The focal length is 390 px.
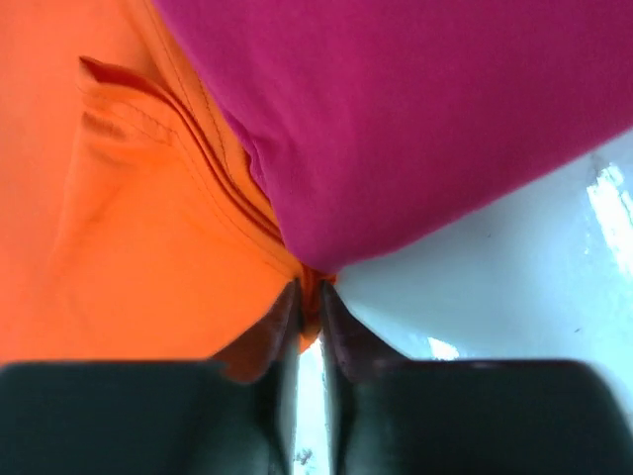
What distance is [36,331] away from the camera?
288mm

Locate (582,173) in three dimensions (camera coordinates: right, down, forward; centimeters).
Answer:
(7.3, -1.8, 10.5)

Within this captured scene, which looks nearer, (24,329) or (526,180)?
(526,180)

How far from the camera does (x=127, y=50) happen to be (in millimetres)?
166

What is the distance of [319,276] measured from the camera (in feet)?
0.460

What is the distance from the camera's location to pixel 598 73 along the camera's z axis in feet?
0.272

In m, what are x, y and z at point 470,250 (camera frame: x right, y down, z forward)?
(0.050, 0.004, 0.124)

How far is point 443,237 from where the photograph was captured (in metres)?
0.128

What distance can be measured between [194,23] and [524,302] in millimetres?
135

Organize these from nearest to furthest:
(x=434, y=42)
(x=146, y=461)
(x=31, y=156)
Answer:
(x=146, y=461) < (x=434, y=42) < (x=31, y=156)

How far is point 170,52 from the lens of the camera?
0.146 meters

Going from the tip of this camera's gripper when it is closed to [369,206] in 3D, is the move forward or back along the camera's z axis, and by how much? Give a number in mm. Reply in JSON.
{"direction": "back", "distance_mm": 37}

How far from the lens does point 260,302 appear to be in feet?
0.545

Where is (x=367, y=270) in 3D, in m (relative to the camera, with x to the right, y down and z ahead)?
(0.020, 0.012, 0.145)

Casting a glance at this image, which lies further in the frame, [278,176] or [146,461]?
[278,176]

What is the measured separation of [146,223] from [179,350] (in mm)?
70

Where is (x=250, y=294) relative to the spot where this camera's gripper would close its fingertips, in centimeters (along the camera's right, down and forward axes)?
(-2.6, 0.3, 1.8)

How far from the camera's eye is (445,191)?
0.341ft

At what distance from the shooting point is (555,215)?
4.35 inches

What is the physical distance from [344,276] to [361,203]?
0.045 meters

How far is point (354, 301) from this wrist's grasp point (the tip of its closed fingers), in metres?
0.018

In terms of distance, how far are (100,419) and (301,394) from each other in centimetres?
15.8

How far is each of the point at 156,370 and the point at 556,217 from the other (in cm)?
11.5

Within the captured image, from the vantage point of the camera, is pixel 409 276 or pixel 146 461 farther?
pixel 409 276

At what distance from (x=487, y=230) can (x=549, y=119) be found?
40 mm

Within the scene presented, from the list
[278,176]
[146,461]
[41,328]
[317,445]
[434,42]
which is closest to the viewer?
[146,461]

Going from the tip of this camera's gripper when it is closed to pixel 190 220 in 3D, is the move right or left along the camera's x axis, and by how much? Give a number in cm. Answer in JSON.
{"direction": "left", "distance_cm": 5.3}
